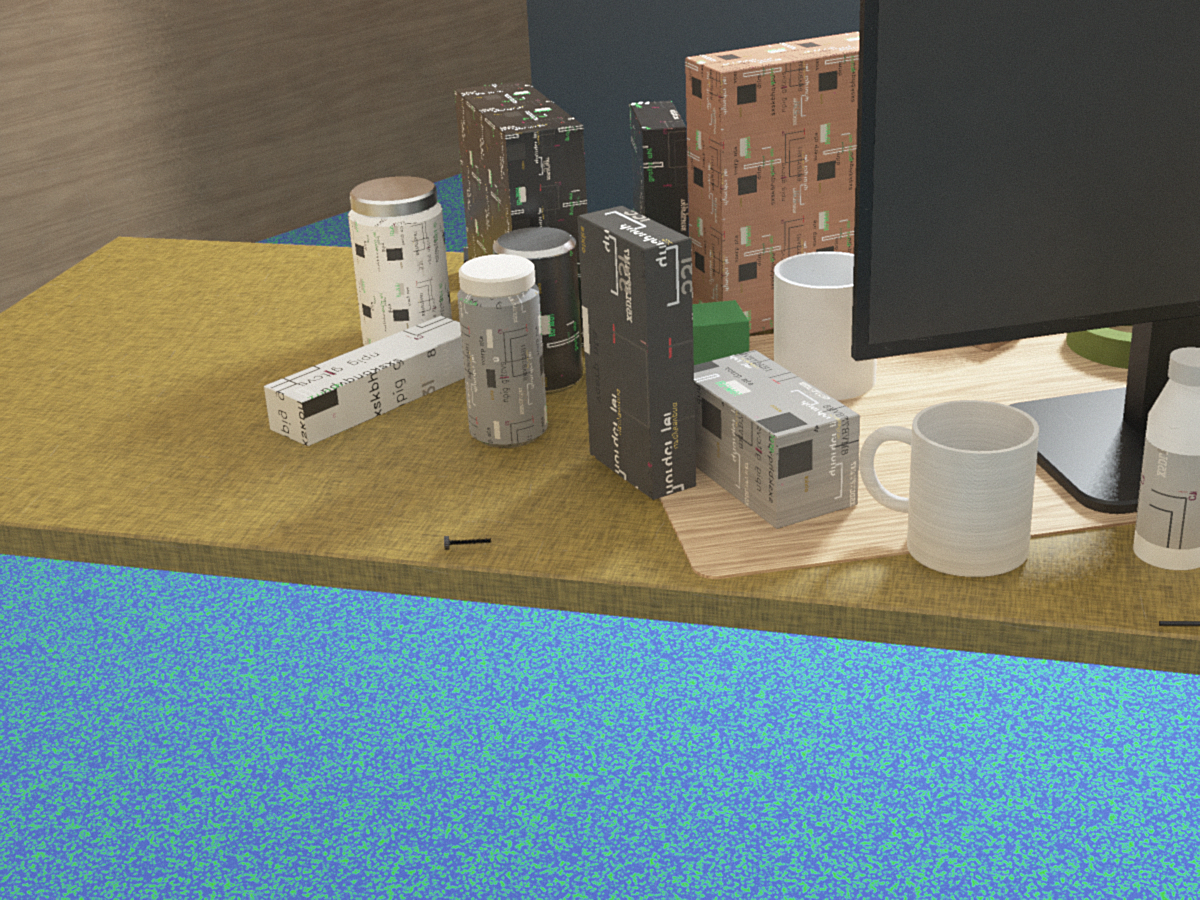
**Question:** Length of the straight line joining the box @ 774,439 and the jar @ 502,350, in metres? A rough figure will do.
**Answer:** 0.2

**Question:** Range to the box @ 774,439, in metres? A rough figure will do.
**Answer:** 1.1

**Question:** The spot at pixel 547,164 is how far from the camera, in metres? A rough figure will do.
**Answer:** 1.3

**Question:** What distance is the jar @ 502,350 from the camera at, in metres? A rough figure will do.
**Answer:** 1.2

